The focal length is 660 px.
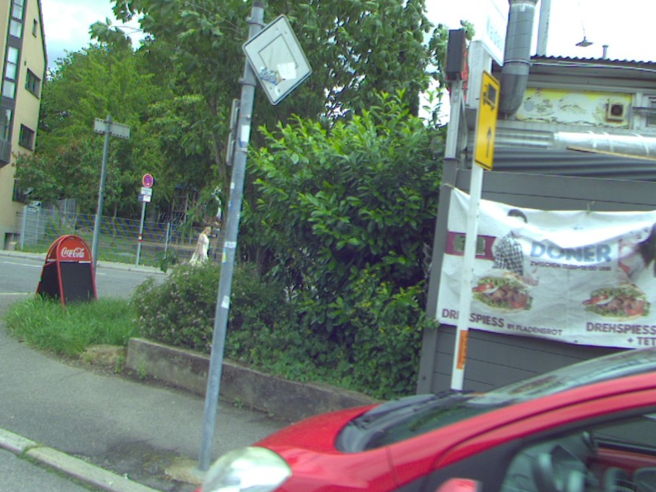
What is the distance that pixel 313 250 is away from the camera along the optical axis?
6.17m

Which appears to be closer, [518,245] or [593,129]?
[518,245]

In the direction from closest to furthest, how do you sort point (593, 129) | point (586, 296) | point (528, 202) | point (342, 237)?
point (586, 296), point (528, 202), point (342, 237), point (593, 129)

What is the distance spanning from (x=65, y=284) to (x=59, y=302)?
366mm

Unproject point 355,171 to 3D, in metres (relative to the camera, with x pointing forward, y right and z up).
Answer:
(5.81, 0.24, 0.63)

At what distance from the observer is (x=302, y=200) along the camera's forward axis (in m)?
5.60

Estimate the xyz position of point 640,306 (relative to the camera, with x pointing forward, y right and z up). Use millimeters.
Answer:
(4373, 2038, -381)

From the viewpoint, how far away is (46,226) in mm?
26499

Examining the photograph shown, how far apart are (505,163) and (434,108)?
0.78m

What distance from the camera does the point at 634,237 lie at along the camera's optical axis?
4.35 meters

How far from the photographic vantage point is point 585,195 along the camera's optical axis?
182 inches

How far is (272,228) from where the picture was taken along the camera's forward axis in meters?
7.07

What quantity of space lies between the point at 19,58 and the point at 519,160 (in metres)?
31.3

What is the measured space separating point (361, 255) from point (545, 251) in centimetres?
178

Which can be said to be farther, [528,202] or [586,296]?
[528,202]

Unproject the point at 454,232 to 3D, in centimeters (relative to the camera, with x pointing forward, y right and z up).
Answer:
(502, 95, 10)

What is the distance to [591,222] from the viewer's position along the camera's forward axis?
4606 mm

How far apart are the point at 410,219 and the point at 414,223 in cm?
10

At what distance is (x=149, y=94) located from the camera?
37.8 metres

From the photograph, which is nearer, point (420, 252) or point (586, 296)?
point (586, 296)

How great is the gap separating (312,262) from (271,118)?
144 inches

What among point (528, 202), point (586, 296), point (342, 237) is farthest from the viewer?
point (342, 237)

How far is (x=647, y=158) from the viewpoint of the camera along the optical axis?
5874 millimetres
